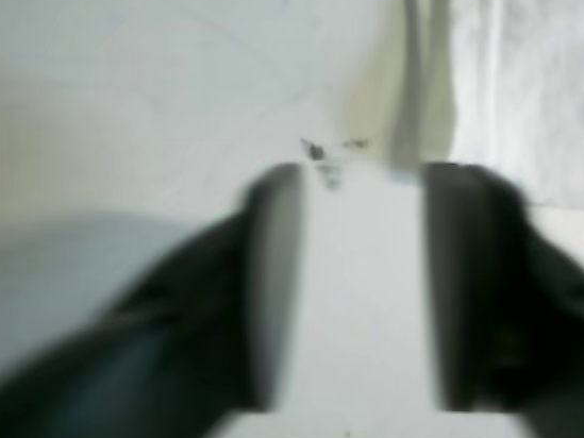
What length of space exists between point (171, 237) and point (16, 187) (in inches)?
1.34

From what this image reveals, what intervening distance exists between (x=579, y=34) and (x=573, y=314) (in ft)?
0.43

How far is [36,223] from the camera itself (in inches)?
5.39

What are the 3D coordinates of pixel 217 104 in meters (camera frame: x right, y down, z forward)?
(-0.017, -0.028, 0.147)

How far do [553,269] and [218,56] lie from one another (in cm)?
10.1

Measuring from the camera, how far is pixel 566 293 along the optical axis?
0.07 metres

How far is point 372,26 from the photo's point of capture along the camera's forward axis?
15.6 centimetres

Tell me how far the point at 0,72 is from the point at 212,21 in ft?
0.16

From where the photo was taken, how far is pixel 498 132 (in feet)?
0.52

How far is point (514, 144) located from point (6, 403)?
0.14 meters

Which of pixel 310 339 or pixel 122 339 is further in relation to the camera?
pixel 310 339

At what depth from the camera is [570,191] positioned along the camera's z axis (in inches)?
6.41

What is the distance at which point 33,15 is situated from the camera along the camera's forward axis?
5.62 inches

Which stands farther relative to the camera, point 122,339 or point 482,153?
point 482,153

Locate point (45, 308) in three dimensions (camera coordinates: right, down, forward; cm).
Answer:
(-5.3, 2.0, 13.5)

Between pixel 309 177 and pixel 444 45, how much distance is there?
55mm

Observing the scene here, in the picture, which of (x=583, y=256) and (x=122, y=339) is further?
(x=583, y=256)

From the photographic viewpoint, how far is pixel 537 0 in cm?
16.9

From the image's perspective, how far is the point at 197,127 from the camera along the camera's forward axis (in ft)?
0.48

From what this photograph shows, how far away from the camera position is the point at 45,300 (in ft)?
0.44

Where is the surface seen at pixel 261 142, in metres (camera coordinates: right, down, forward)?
(-0.007, -0.019, 0.147)
